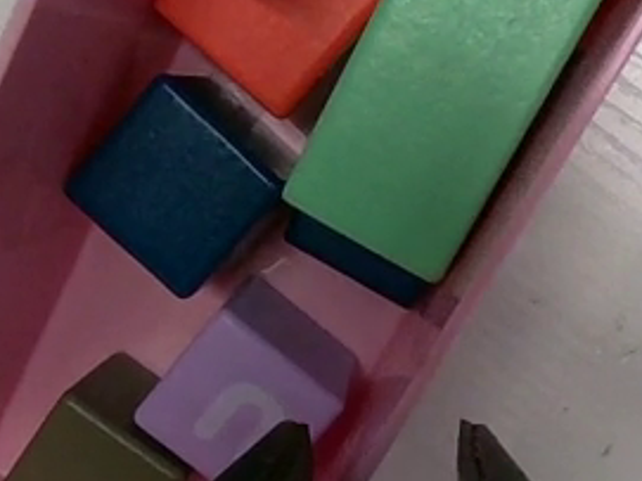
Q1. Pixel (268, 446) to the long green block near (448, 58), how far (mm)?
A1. 64 mm

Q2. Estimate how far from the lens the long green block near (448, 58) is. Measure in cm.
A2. 14.4 cm

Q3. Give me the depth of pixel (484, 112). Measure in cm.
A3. 14.4 cm

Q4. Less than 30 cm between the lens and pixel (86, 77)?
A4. yes

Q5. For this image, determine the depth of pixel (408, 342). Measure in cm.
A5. 16.7 cm

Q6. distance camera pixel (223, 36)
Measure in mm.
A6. 163 mm

